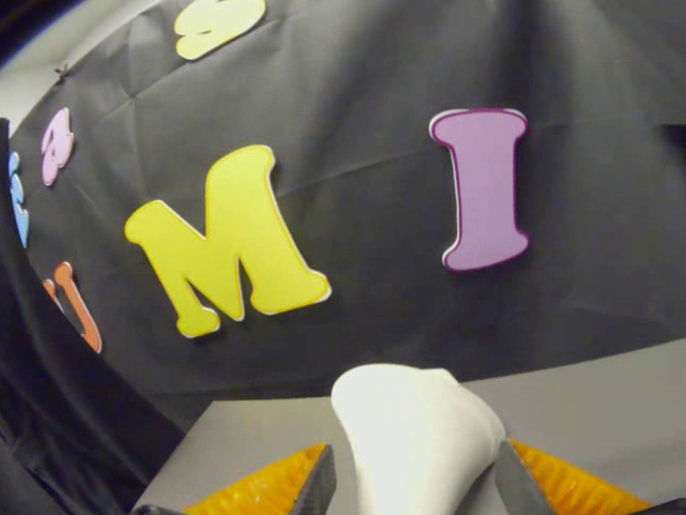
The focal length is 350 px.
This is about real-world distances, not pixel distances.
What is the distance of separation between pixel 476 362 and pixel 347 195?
0.460 m

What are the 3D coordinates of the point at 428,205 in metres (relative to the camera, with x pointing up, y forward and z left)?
(0.104, 0.566, -0.140)

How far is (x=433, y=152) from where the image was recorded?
1.750ft

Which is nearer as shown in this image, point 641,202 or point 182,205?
point 641,202

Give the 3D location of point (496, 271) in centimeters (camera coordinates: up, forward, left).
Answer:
(-2.3, 58.5, -27.6)

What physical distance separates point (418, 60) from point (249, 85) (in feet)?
0.959

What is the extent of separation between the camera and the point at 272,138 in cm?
55.7

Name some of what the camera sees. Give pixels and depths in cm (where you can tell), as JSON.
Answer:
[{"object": "white garment steamer", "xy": [409, 458]}, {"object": "black cloth wall", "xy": [601, 244], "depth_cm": 51.1}]

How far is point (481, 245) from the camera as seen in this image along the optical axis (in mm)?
582

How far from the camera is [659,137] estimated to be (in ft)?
1.276

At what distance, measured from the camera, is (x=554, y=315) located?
583 mm

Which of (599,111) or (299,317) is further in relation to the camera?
(299,317)

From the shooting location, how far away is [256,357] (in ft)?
2.352

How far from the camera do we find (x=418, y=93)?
500mm

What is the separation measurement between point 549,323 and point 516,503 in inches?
24.40

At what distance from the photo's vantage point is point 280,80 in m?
0.523

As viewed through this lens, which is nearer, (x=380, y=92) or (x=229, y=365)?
(x=380, y=92)

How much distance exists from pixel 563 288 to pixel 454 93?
462mm
